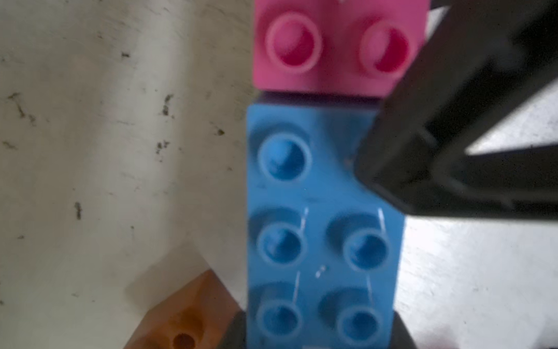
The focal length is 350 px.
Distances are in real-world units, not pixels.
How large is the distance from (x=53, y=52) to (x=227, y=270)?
0.095 m

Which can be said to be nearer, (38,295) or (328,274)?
(328,274)

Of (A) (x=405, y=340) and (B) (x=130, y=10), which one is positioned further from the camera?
(B) (x=130, y=10)

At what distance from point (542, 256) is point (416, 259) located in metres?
0.049

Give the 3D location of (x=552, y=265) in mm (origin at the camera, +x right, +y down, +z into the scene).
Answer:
(107, 33, 129)

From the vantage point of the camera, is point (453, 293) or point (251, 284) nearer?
point (251, 284)

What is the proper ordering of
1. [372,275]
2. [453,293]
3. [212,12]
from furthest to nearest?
[453,293] > [212,12] > [372,275]

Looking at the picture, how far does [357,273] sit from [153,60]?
93 mm

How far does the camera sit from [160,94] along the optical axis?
12.3cm

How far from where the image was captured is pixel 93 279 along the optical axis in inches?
5.75

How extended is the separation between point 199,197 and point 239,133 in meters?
0.027

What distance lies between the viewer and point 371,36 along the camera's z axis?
6.0 centimetres

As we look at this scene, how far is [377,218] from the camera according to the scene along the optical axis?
0.072m

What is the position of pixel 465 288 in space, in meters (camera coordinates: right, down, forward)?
(0.074, 0.041, 0.134)

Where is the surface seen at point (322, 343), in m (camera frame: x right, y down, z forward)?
(0.011, 0.035, 0.083)

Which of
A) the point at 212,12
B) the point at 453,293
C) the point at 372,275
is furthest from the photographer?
the point at 453,293

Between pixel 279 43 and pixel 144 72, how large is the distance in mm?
74

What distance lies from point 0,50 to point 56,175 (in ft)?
0.143

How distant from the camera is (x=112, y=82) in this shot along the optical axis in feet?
0.406

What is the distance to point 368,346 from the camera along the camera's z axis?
3.22 inches

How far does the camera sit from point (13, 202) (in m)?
0.140

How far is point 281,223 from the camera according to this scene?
72 mm

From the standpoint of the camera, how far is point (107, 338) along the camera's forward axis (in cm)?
15.3
